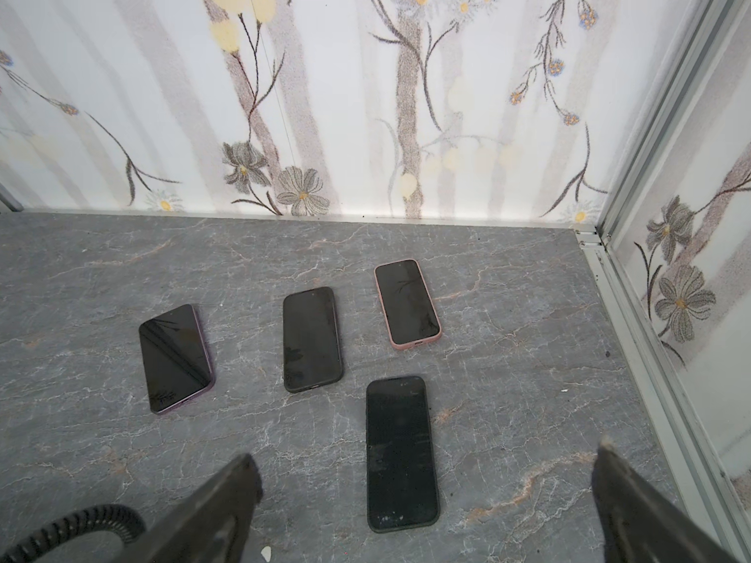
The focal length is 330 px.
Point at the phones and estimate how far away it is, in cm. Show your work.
Position in the image: (311, 340)
Edge pixels: (283, 343), (339, 335)
Apparent size = sqrt((339 - 283)^2 + (343 - 335)^2) = 57 px
Actual size: about 7.7 cm
Distance = focal length * actual size / apparent size = 330 * 7.7 / 57 = 44.6 cm
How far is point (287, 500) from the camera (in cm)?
34.7
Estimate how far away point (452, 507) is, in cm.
34.5
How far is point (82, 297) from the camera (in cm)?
51.2
